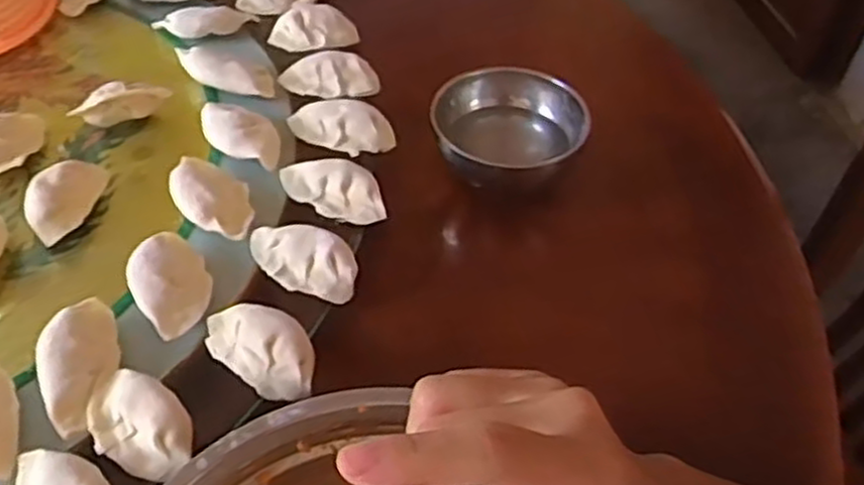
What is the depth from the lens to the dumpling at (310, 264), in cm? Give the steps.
Edge pixels: (249, 241), (358, 273)
Real span across the line of sight: about 6.6 cm
Span in pixels = sqrt((358 - 249)^2 + (273 - 241)^2) = 114 px
Focal length: about 760 px
Distance from the camera = focal length * real span / span in pixels = 760 * 6.6 / 114 = 44.0 cm
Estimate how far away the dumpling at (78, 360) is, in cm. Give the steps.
Edge pixels: (68, 306), (84, 432)
Real span across the line of sight: about 6.7 cm
Span in pixels = sqrt((84 - 68)^2 + (432 - 306)^2) = 127 px
Distance from the camera = focal length * real span / span in pixels = 760 * 6.7 / 127 = 40.1 cm
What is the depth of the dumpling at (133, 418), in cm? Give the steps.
Edge pixels: (139, 371), (139, 478)
Real span across the line of sight: about 5.2 cm
Span in pixels = 478 - 371 = 107 px
Distance from the camera = focal length * real span / span in pixels = 760 * 5.2 / 107 = 36.9 cm
